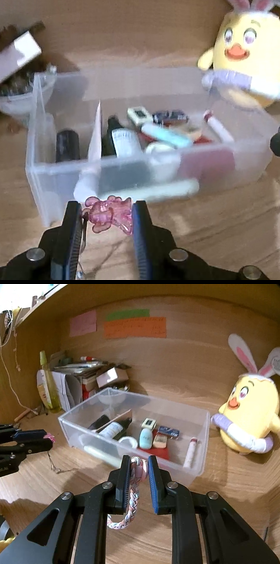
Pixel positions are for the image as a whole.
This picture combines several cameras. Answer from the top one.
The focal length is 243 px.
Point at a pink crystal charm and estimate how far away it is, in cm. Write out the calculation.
Pixel: (110, 214)
Opposite edges: (107, 230), (109, 196)
Size in the image = √((109 − 107)² + (230 − 196)²) = 34 px
Actual size ≈ 1.9 cm
Depth = focal length × actual size / size in the image = 243 × 1.9 / 34 = 13.6 cm
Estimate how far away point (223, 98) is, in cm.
31.8
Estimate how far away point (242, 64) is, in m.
0.325
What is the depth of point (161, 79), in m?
0.317
